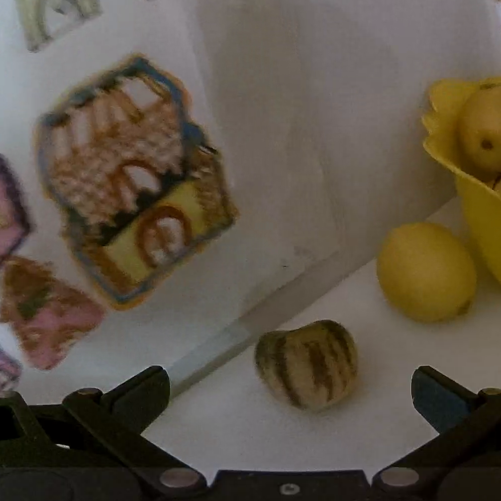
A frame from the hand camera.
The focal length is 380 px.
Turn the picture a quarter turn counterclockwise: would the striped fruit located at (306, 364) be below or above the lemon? below
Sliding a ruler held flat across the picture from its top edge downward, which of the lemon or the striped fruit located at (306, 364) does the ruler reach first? the lemon
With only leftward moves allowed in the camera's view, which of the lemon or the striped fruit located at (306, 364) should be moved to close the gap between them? the lemon
